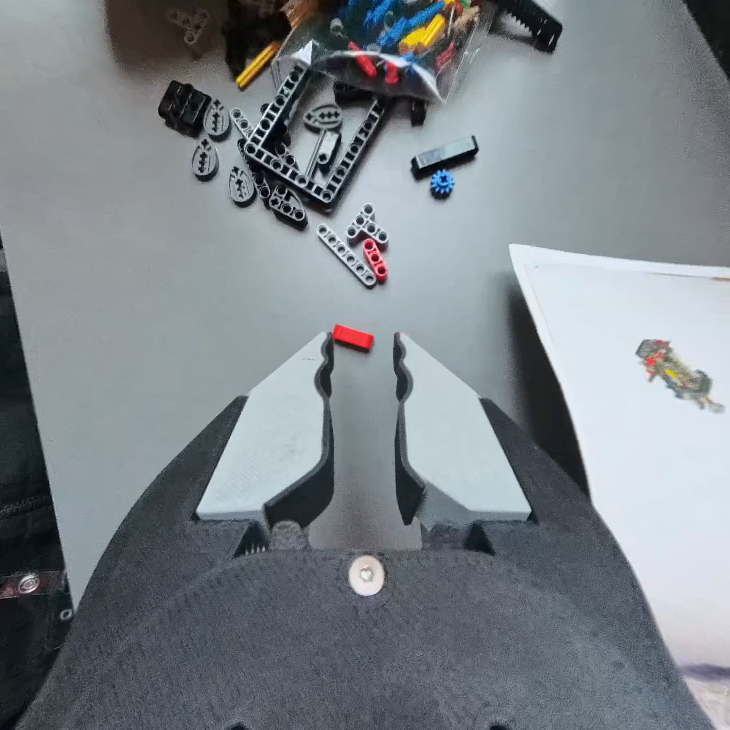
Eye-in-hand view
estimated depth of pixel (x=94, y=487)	18 cm.
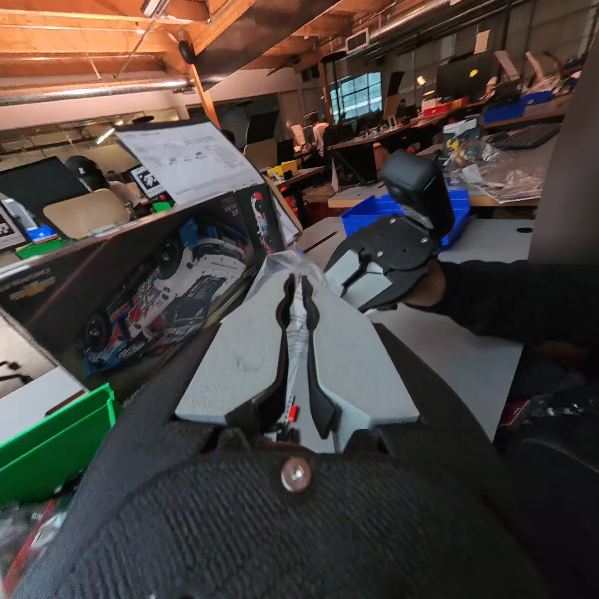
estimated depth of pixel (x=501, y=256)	56 cm.
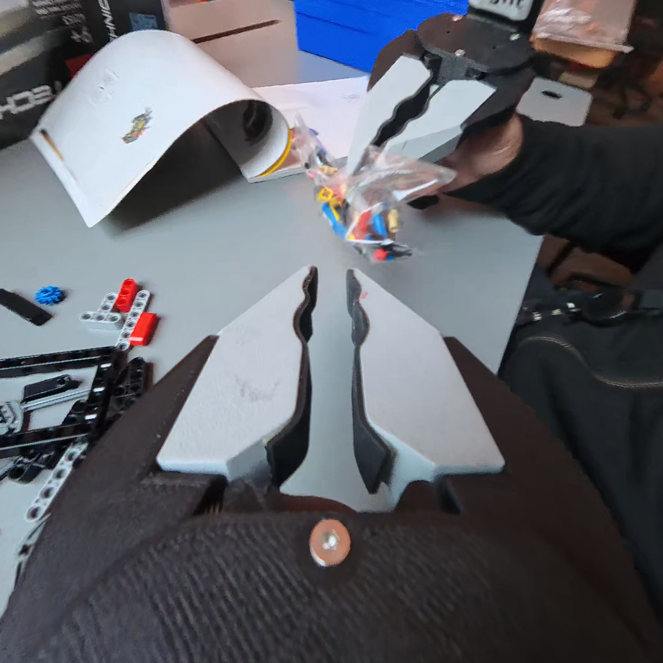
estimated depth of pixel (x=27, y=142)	32 cm.
